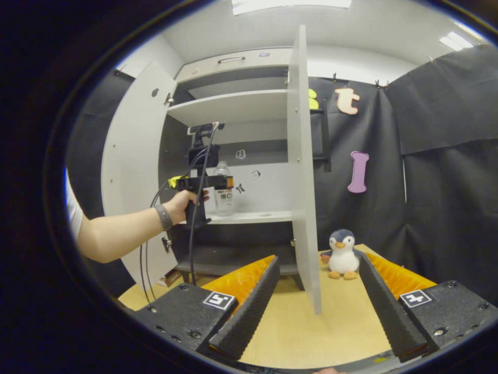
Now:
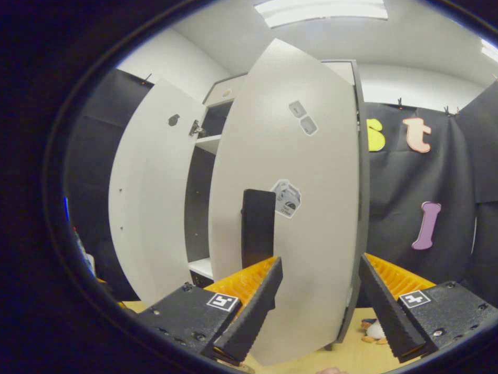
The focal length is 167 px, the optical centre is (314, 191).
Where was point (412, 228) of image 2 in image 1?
[345, 174]
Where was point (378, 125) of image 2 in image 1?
[313, 94]
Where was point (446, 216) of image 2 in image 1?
[375, 165]
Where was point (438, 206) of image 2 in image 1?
[366, 155]
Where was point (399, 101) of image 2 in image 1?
[334, 75]
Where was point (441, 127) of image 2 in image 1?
[369, 95]
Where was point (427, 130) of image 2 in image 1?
[356, 98]
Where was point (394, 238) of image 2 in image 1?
[331, 182]
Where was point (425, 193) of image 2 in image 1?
[354, 146]
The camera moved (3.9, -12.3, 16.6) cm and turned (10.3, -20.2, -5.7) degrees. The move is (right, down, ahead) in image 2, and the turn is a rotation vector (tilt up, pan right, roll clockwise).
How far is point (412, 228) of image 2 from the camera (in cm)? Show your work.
Same point in image 1: (345, 174)
Lens distortion: too large to triangulate
Estimated depth: about 74.9 cm
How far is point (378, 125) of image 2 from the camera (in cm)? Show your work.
Same point in image 1: (313, 94)
Lens distortion: too large to triangulate
Estimated depth: about 87.2 cm
